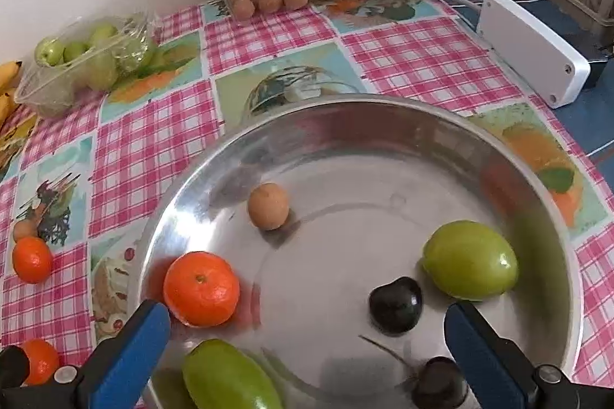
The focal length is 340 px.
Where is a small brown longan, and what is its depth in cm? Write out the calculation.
Position in the image: (269, 205)
Endpoints: (262, 183), (274, 231)
Size in pixels = √((274 - 262)² + (231 - 183)²) = 49 px
Actual size ≈ 2.8 cm
Distance = focal length · actual size / size in pixels = 340 · 2.8 / 49 = 19.4 cm
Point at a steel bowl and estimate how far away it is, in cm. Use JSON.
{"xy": [464, 151], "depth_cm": 18.4}
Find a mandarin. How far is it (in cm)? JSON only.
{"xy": [202, 289], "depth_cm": 15.4}
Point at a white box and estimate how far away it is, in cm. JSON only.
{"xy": [535, 50], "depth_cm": 20.9}
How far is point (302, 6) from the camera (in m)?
0.325
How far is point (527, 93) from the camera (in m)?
0.228
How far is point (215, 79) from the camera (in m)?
0.280
